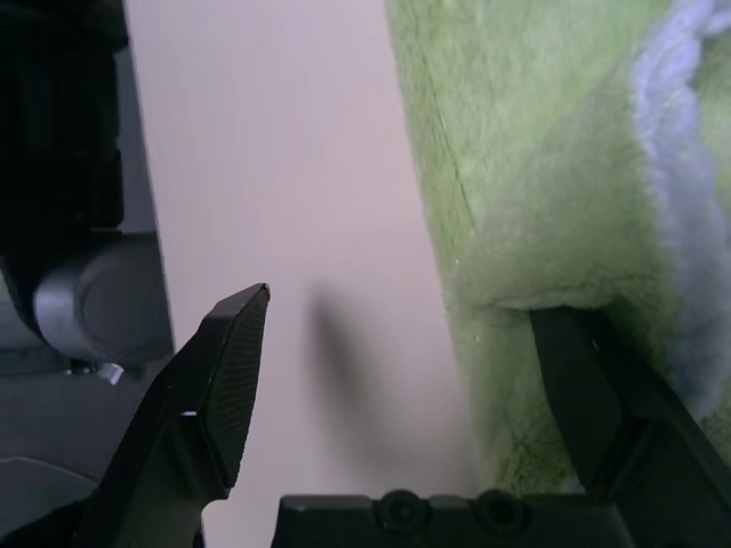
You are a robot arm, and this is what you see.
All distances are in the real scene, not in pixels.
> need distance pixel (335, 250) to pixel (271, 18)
The straight-line distance between pixel (335, 250) and pixel (271, 18) is 0.091 metres.
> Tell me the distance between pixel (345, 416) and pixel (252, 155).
Pixel (345, 416) and pixel (252, 155) are 0.114 metres apart.
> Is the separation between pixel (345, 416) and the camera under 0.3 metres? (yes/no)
yes
